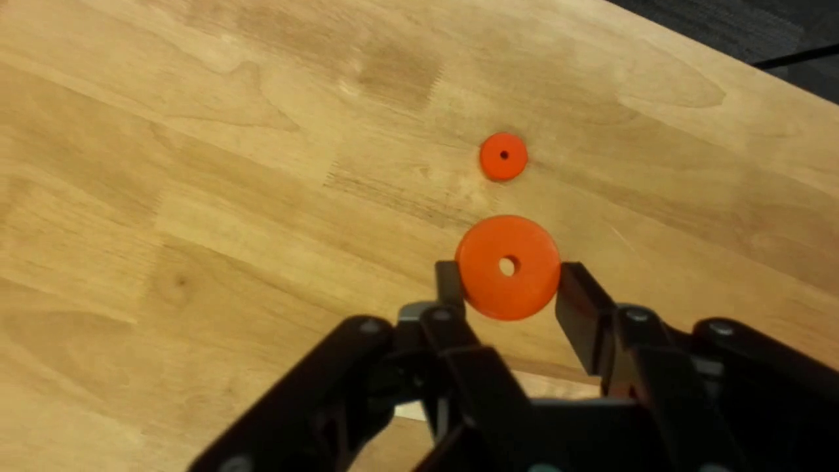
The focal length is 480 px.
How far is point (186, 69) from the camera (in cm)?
36.6
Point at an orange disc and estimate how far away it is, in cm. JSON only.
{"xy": [508, 297], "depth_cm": 15.8}
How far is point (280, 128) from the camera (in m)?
0.37
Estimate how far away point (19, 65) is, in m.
0.36
